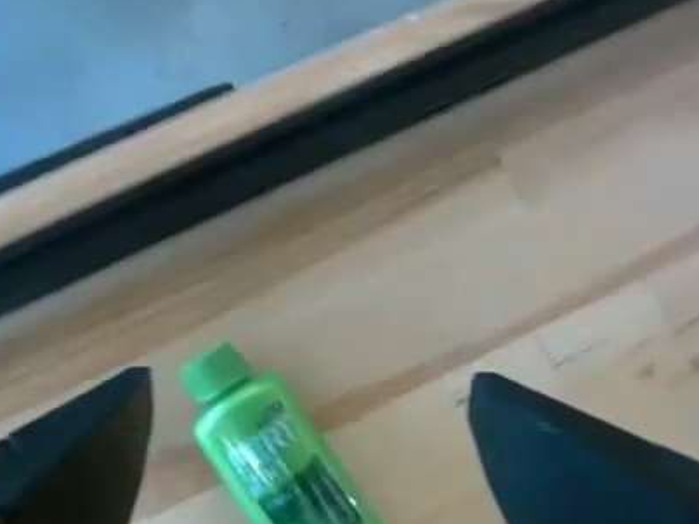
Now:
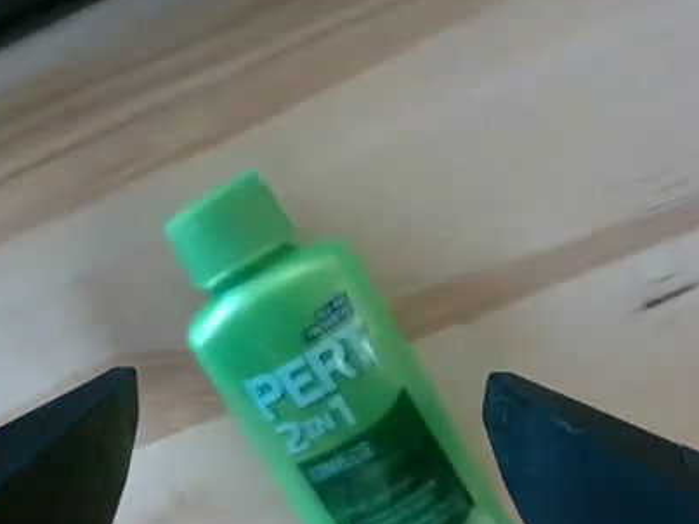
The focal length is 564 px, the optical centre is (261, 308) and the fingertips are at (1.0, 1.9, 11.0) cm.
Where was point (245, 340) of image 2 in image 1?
[226, 429]
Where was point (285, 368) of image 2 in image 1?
[249, 443]
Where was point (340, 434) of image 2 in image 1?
[281, 480]
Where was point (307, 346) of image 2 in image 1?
[260, 430]
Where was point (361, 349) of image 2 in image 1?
[290, 431]
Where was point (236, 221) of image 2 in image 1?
[219, 365]
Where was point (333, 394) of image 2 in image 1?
[275, 457]
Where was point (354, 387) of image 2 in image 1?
[287, 453]
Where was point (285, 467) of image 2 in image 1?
[251, 504]
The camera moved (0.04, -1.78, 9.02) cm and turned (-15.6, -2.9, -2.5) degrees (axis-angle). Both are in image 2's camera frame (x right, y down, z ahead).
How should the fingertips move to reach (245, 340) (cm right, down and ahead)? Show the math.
Same point in image 1: (226, 429)
Lens distortion: small
Without the rotation = (226, 429) rotated by (15.6, 2.9, 2.5) degrees = (253, 273)
Parallax in y = 273 - 340 = -67 px
Pixels from centre = 273 - 308 = -35 px
Depth = (focal length × move down - pixels from centre × move ahead) / parallax = (564 × (-1.78) - (-35) × 9.02) / (-67) = (-1003.92 - (-315.7)) / (-67) = -688.22 / (-67) = 10.3 cm
Right of the camera = (x - centre x) × depth / focal length = (245 - 261) × 10.3 / 564 = -0.3 cm
Down from the camera = (y - centre y) × depth / focal length = (340 - 308) × 10.3 / 564 = 0.6 cm
Offset = (right, down, depth) - fingertips = (-0.3, 0.6, 10.3) - (1.0, 1.9, 11.0) = (-1.3, -1.3, -0.7) cm
Between the fingers? maybe
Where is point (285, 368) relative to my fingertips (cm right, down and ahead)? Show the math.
Same point in image 1: (249, 443)
Lens distortion: small
Without the rotation = (249, 443) rotated by (15.6, 2.9, 2.5) degrees = (275, 287)
Parallax in y = 287 - 368 = -81 px
Pixels from centre = 287 - 308 = -21 px
Depth = (focal length × move down - pixels from centre × move ahead) / parallax = (564 × (-1.78) - (-21) × 9.02) / (-81) = (-1003.92 - (-189.42)) / (-81) = -814.5 / (-81) = 10.1 cm
Right of the camera = (x - centre x) × depth / focal length = (285 - 261) × 10.1 / 564 = 0.4 cm
Down from the camera = (y - centre y) × depth / focal length = (368 - 308) × 10.1 / 564 = 1.1 cm
Offset = (right, down, depth) - fingertips = (0.4, 1.1, 10.1) - (1.0, 1.9, 11.0) = (-0.6, -0.8, -0.9) cm
Between the fingers? maybe
